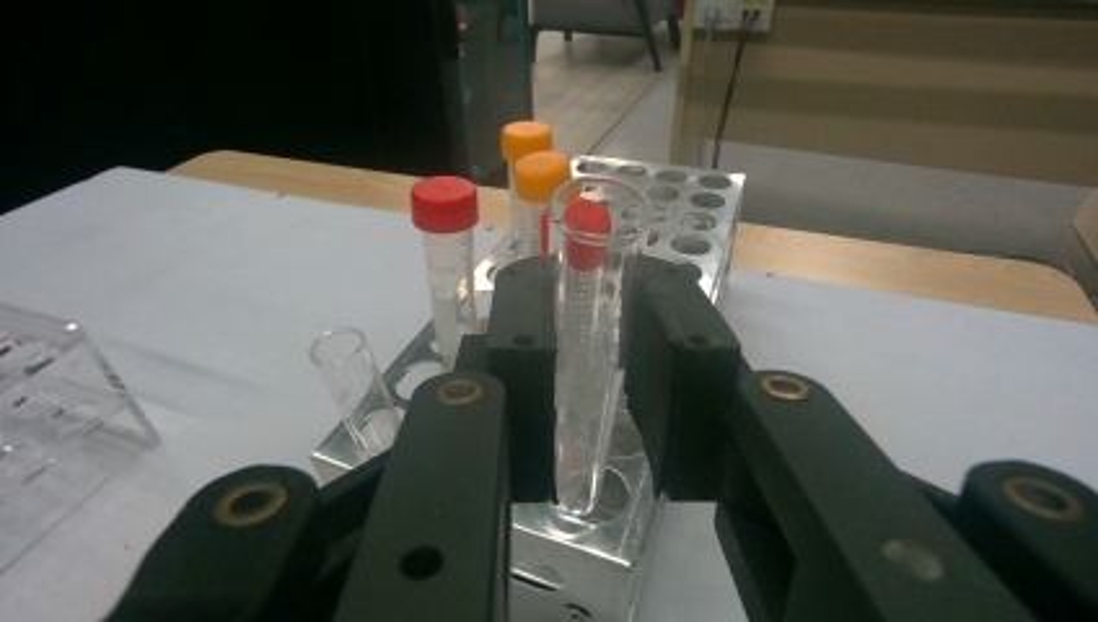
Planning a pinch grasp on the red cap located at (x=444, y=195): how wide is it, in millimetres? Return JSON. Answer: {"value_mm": 19}
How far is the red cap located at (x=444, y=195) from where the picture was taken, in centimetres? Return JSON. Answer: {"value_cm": 17.4}
